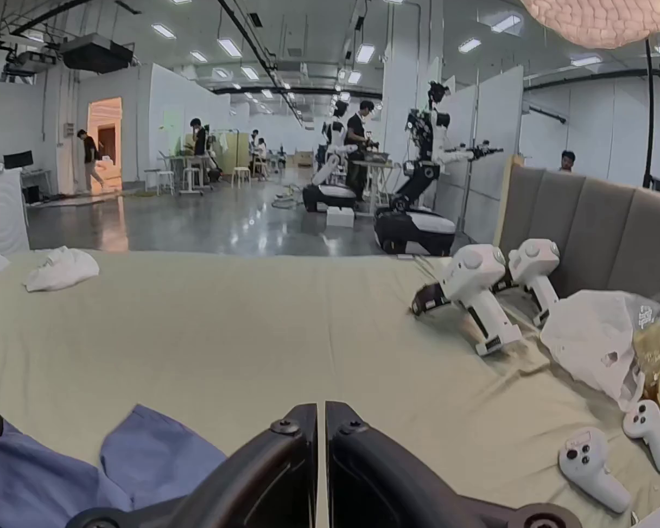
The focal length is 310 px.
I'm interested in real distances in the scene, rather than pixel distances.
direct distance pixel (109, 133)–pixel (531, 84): 1087 cm
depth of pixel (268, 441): 7 cm
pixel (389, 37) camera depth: 487 cm
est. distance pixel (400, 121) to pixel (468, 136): 246 cm
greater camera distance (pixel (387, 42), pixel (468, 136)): Pixel (387, 42)
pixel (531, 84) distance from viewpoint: 636 cm
